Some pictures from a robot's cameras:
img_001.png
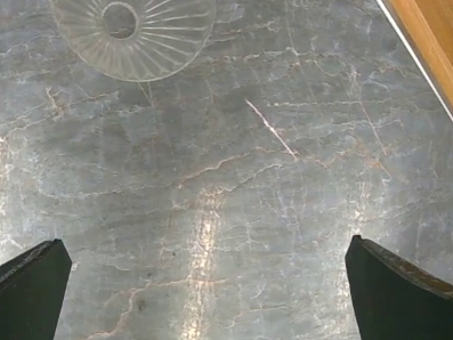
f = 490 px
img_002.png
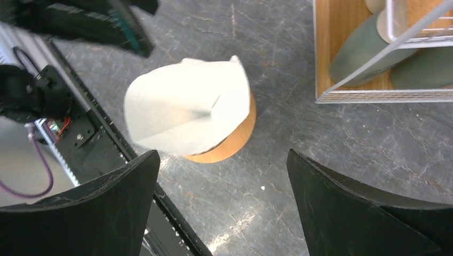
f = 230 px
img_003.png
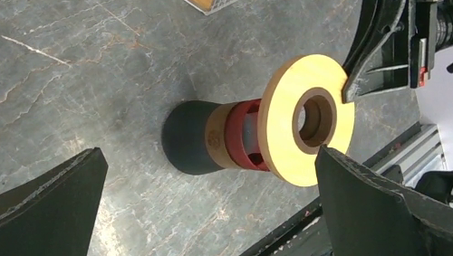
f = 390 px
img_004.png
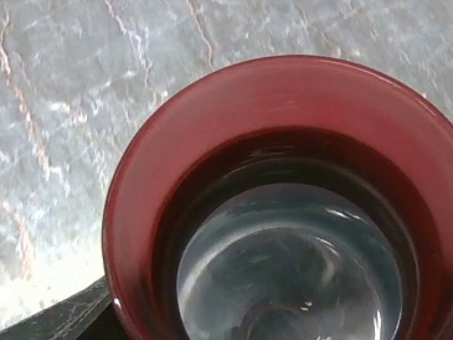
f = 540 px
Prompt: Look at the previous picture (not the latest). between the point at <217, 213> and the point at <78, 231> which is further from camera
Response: The point at <217, 213>

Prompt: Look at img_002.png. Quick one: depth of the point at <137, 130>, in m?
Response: 0.214 meters

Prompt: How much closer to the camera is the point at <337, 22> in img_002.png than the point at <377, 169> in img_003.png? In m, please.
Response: 0.371 meters

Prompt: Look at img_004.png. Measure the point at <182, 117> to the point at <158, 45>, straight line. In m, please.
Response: 0.173 meters

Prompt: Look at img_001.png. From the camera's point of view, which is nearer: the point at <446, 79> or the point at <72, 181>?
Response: The point at <72, 181>

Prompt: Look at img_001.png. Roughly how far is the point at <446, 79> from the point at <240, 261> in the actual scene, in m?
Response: 0.246 meters

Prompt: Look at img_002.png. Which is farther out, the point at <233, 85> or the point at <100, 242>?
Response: The point at <233, 85>

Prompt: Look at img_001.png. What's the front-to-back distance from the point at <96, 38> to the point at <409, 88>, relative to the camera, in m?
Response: 0.116 meters

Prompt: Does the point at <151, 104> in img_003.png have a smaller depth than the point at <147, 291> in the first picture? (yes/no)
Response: No

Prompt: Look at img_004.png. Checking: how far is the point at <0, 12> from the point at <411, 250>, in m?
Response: 0.251 meters

